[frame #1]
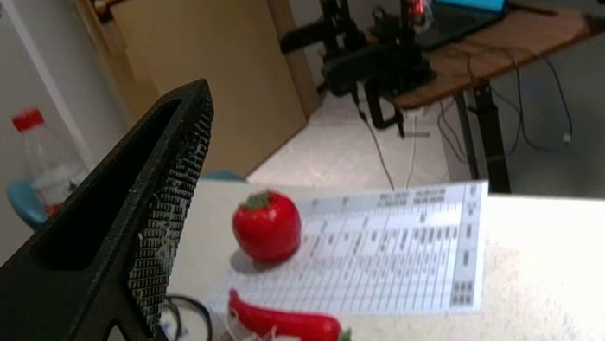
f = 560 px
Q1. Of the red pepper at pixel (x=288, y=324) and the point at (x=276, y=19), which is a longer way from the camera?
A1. The point at (x=276, y=19)

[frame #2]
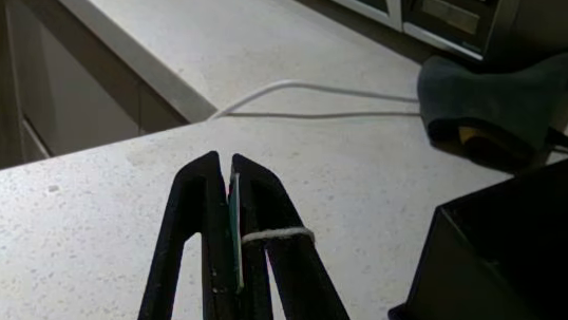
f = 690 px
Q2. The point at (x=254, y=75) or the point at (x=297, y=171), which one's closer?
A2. The point at (x=297, y=171)

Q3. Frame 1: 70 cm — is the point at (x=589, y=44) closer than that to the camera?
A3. No

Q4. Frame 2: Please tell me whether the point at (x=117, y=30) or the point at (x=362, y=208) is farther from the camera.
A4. The point at (x=117, y=30)

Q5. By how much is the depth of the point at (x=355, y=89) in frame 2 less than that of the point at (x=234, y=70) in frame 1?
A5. 192.0 cm

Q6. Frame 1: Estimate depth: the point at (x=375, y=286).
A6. 55.6 cm

